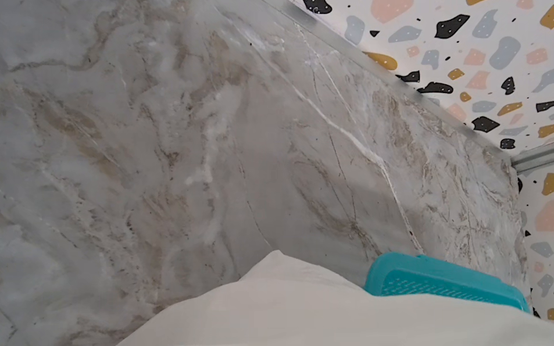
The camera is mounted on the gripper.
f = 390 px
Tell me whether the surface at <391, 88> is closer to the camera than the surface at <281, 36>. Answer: No
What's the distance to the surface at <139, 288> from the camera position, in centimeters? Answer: That's 27.1 centimeters.
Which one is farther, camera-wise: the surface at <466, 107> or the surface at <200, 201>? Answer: The more distant is the surface at <466, 107>.
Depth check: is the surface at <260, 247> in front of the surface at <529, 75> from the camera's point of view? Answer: Yes
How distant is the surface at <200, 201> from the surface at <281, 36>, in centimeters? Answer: About 20.1 centimeters.
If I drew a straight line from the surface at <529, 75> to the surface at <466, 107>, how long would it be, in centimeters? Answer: The distance is about 10.1 centimeters.
